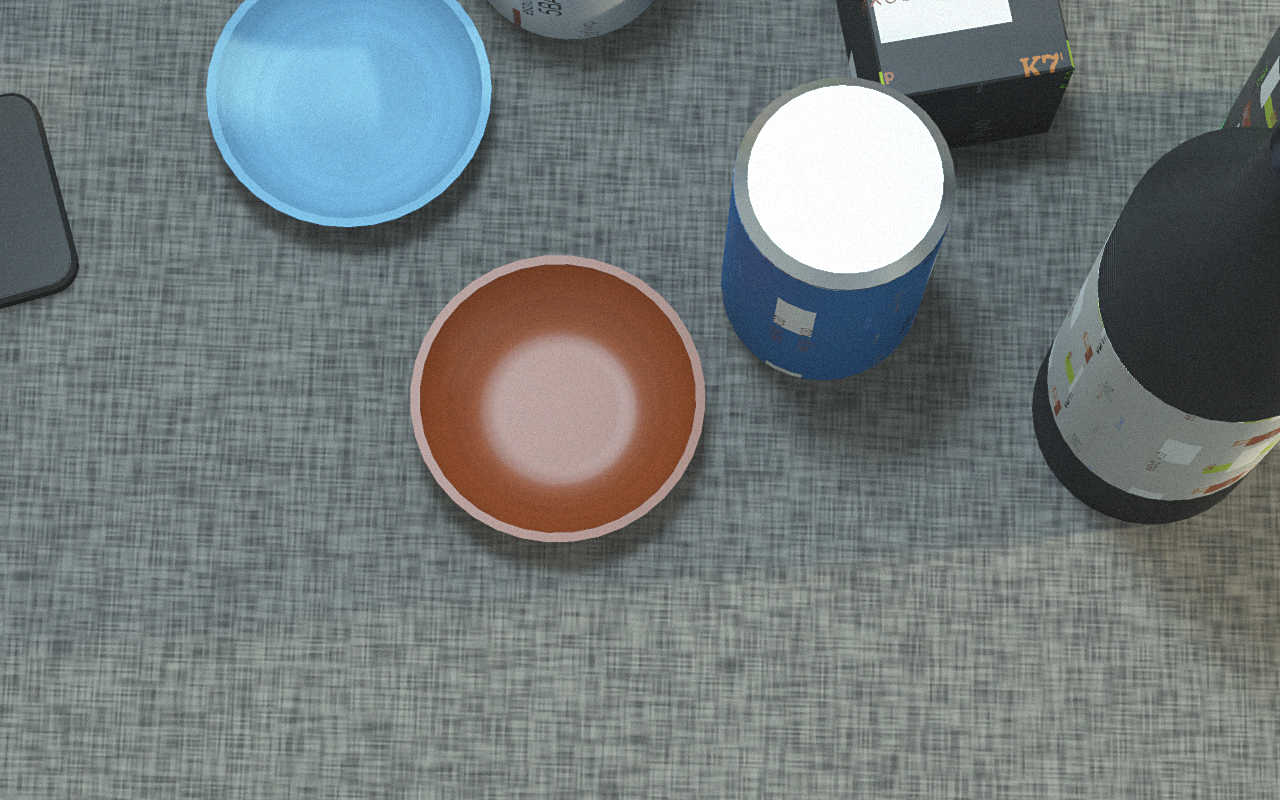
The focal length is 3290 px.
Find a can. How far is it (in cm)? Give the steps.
Position in the image: (834, 226)
Edge pixels: (730, 205), (937, 252)
Size in pixels = √((937 - 730)² + (252 - 205)²) = 212 px
Real size ≈ 6.3 cm
Distance from the camera = focal length · real size / size in pixels = 3290 · 6.3 / 212 = 97.8 cm
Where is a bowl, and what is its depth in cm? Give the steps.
Position in the image: (557, 398)
Edge pixels: (411, 398), (704, 398)
Size in pixels = 704 - 411 = 293 px
Real size ≈ 9.4 cm
Distance from the camera = focal length · real size / size in pixels = 3290 · 9.4 / 293 = 105.5 cm
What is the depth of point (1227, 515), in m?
1.076
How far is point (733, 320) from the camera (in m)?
1.076
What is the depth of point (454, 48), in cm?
109.8
